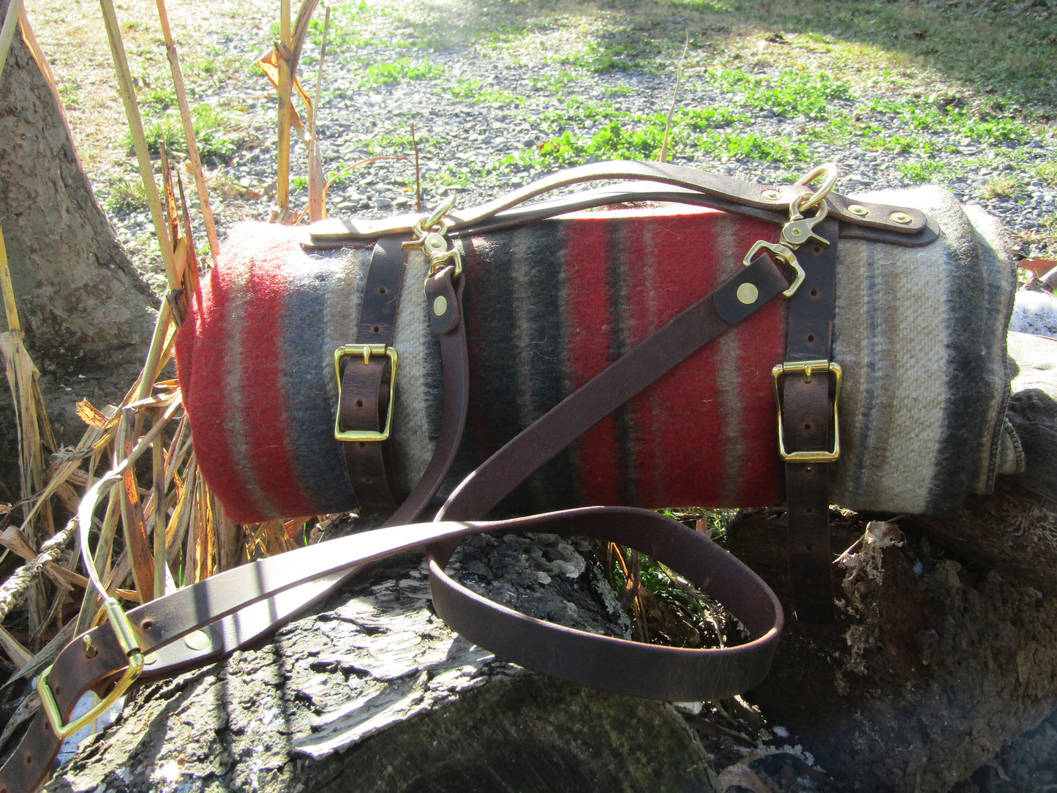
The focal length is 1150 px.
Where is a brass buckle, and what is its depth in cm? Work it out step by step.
Pixel: (118, 688)
Opposite edges: (55, 733), (131, 624)
Size in pixels = √((131 − 55)² + (733 − 624)²) = 133 px
Physical size ≈ 6.2 cm
Distance = focal length × physical size ÷ size in pixels = 1150 × 6.2 ÷ 133 = 53.6 cm
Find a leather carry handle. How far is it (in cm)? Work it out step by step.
Pixel: (658, 177)
Opposite edges: (311, 227), (916, 211)
Size in pixels = √((916 − 311)² + (227 − 211)²) = 605 px
Physical size ≈ 34.0 cm
Distance = focal length × physical size ÷ size in pixels = 1150 × 34.0 ÷ 605 = 64.6 cm
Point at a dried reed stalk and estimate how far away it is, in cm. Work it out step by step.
Pixel: (314, 140)
Opposite edges: (314, 219), (327, 7)
Size in pixels = √((327 − 314)² + (219 − 7)²) = 212 px
Physical size ≈ 16.1 cm
Distance = focal length × physical size ÷ size in pixels = 1150 × 16.1 ÷ 212 = 87.3 cm
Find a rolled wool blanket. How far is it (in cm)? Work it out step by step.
Pixel: (576, 334)
Opposite edges: (183, 366), (1001, 360)
Size in pixels = √((1001 − 183)² + (366 − 360)²) = 818 px
Physical size ≈ 45.5 cm
Distance = focal length × physical size ÷ size in pixels = 1150 × 45.5 ÷ 818 = 64.0 cm
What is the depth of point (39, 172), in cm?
87.9
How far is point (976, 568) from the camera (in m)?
0.699
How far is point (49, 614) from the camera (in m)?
0.790
